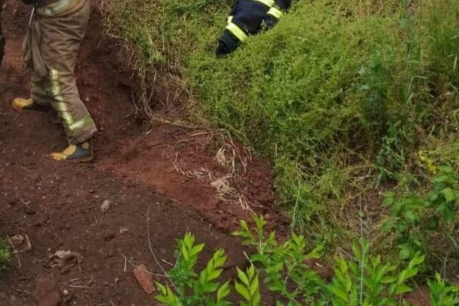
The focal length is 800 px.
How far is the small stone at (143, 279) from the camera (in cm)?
410.9
